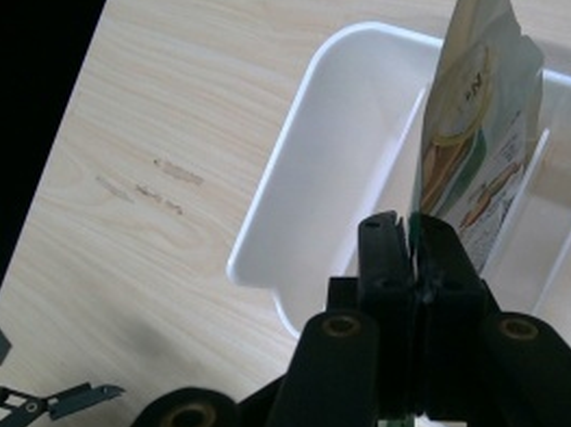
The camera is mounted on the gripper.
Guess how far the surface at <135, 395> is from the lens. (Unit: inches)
Around 13.9 inches.
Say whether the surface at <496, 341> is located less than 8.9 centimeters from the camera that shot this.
Yep.
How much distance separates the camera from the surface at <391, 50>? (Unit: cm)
19.3 centimeters, roughly.
